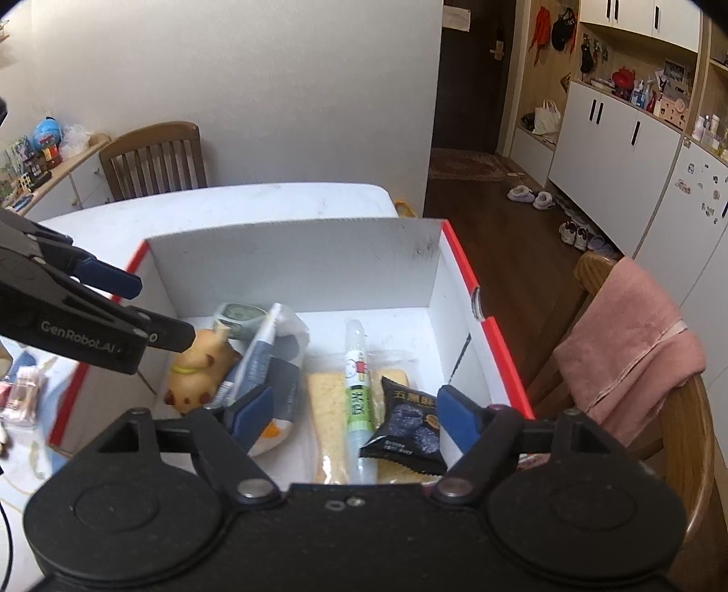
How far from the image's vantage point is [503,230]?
189.2 cm

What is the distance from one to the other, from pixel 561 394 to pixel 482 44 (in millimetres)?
2841

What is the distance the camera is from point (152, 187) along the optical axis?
1.120 metres

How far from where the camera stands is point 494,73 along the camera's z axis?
7.150 feet

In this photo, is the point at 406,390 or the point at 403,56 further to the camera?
the point at 403,56

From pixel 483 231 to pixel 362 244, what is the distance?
5.863 ft

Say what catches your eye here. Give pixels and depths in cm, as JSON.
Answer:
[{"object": "box", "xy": [290, 255], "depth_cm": 30.1}, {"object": "tube", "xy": [357, 391], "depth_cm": 23.6}]

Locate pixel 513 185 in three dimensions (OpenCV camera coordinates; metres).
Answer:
(1.174, -0.950, 2.250)

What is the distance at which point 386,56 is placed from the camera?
933 millimetres

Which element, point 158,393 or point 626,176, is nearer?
point 158,393

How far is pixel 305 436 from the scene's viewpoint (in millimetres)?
255

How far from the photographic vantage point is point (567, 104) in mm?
1652

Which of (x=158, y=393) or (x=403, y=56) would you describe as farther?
(x=403, y=56)

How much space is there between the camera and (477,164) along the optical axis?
2.550 m

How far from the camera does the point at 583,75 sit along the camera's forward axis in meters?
1.479

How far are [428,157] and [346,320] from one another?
3.710ft

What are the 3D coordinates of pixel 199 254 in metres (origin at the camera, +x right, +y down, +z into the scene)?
(-0.147, -0.053, 0.289)

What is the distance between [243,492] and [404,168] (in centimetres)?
137.6
